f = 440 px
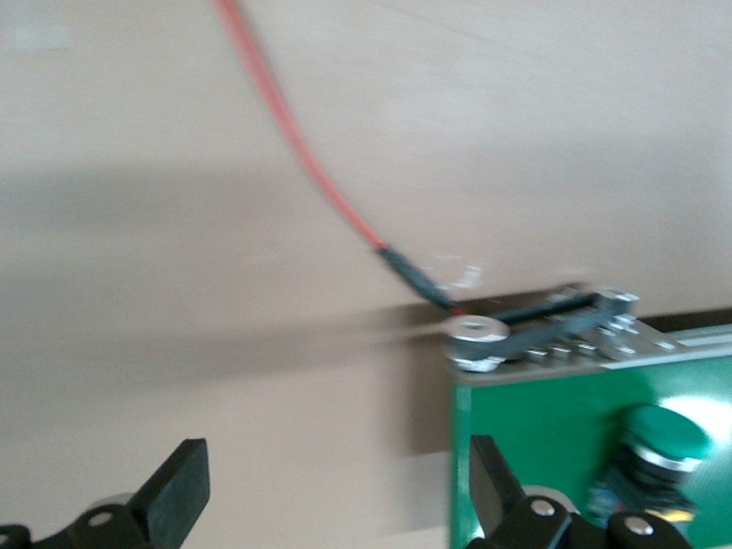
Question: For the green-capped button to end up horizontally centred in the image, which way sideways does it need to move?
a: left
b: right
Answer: a

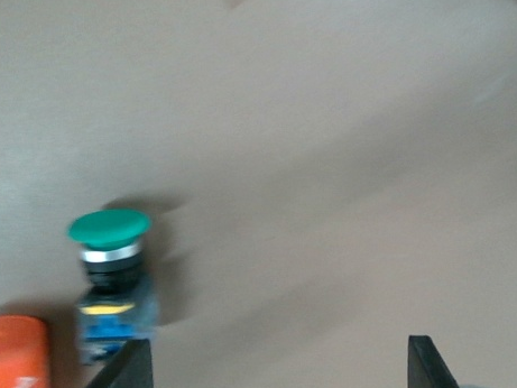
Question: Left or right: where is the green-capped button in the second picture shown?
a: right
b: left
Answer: b

